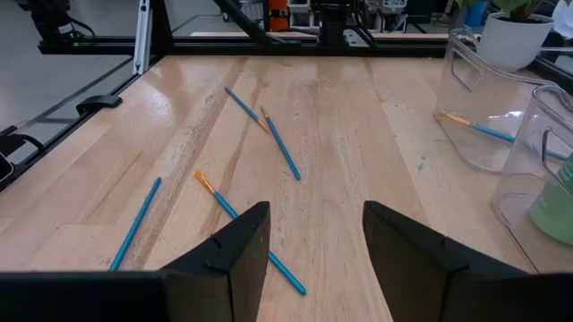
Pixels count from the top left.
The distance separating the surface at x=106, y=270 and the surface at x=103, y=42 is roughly 24.2 in.
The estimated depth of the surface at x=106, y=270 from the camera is 8.7 in.
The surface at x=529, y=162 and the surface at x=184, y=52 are 24.7 in apart.
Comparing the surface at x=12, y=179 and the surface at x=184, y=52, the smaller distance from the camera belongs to the surface at x=12, y=179.
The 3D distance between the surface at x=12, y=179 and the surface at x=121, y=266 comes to 7.6 in.
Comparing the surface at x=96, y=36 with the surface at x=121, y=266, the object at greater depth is the surface at x=96, y=36.
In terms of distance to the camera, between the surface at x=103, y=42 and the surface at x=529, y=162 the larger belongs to the surface at x=103, y=42.
